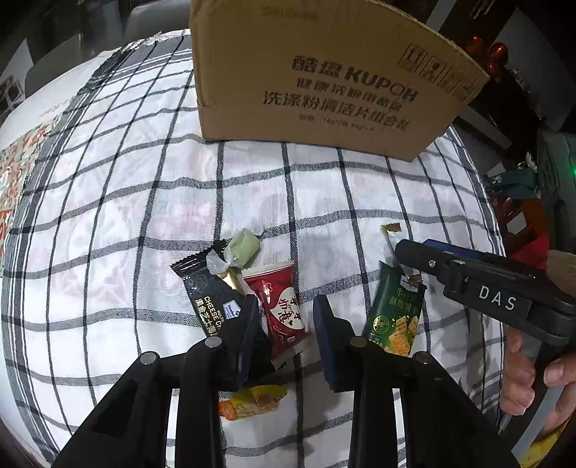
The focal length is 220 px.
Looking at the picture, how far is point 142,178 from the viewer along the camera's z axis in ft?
0.527

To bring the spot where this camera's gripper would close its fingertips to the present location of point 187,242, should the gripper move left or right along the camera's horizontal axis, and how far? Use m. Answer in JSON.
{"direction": "left", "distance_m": 0.071}

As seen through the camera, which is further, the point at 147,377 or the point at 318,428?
the point at 318,428

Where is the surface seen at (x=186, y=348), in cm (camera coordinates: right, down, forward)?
(-6.7, 7.0, 12.8)

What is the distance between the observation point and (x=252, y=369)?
4.68 inches

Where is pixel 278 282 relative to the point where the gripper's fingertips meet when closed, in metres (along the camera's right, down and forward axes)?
(-0.004, -0.011, 0.007)

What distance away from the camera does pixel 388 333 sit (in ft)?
0.469

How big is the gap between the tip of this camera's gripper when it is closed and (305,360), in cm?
4.8

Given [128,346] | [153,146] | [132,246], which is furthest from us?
[153,146]

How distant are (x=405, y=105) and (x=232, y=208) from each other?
169 mm

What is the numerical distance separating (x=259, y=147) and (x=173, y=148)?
0.082 m

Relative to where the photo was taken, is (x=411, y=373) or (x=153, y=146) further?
(x=153, y=146)

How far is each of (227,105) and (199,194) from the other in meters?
0.074

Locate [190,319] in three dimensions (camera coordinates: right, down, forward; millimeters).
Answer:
(-64, 50, 135)

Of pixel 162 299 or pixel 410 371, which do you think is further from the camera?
pixel 162 299

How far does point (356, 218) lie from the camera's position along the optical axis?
0.593 ft

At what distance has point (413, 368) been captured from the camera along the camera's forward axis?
62 millimetres

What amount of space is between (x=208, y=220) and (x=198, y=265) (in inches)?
1.56

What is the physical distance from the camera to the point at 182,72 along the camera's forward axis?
0.725ft

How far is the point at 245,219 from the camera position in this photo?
0.164m

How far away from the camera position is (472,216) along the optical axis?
0.218m

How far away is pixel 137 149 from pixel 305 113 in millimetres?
164

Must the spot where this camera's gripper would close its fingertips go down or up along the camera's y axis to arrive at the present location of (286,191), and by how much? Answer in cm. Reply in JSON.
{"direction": "up", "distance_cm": 7.8}

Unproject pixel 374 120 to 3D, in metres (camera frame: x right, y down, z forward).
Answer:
(0.078, -0.109, 0.160)

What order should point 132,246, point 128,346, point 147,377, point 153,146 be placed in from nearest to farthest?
point 147,377 → point 128,346 → point 132,246 → point 153,146

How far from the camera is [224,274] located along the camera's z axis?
13.7cm

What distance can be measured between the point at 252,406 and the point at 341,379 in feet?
0.250
